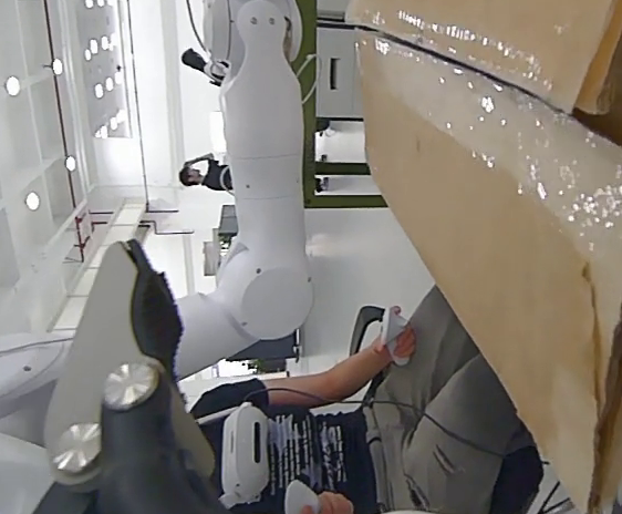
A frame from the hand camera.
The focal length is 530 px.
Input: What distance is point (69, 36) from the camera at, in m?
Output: 7.012 m
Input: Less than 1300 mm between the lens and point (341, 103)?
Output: no
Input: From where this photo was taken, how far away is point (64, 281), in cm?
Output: 709.6 cm
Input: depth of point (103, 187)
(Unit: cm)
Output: 744.7 cm
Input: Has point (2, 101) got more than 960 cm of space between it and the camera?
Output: no
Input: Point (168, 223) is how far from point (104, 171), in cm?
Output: 117.3 cm
